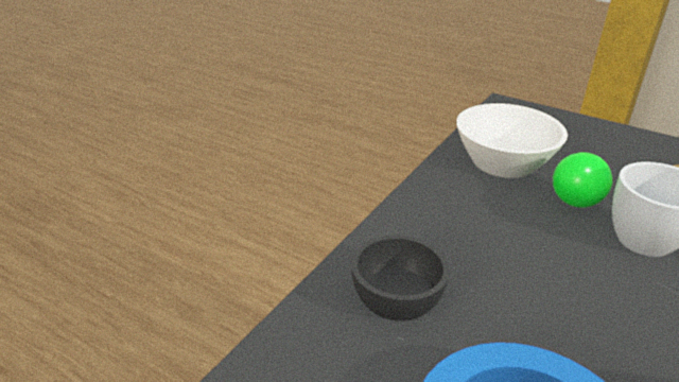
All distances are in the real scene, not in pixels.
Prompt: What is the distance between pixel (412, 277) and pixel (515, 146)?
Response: 20.7 centimetres

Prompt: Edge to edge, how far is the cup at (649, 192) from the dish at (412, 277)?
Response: 13.7 centimetres

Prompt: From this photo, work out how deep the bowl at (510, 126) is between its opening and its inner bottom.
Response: 2.8 centimetres

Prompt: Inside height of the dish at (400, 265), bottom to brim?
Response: 2.2 centimetres

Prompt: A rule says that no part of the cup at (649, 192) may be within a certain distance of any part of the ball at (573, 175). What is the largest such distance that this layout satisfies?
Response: 1.0 centimetres

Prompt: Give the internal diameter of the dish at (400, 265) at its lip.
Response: 5.3 centimetres

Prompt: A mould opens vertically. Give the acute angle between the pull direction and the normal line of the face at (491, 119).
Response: 64 deg

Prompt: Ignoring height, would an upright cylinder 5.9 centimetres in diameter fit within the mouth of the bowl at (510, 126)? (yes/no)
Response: Yes

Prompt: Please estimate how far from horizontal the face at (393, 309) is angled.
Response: 79 deg

